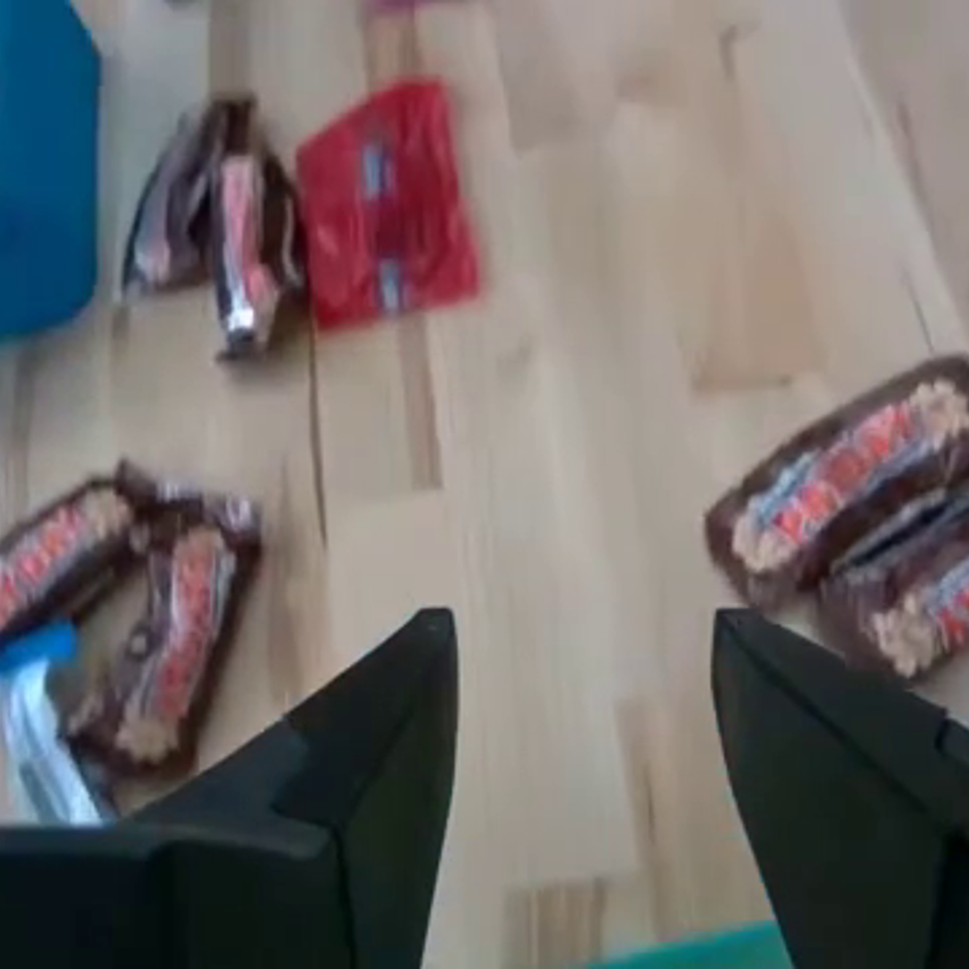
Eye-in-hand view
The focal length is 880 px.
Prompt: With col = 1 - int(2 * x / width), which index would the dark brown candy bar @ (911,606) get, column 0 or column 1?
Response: column 0

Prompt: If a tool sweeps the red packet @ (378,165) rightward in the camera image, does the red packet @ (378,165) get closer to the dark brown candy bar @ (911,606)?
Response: yes

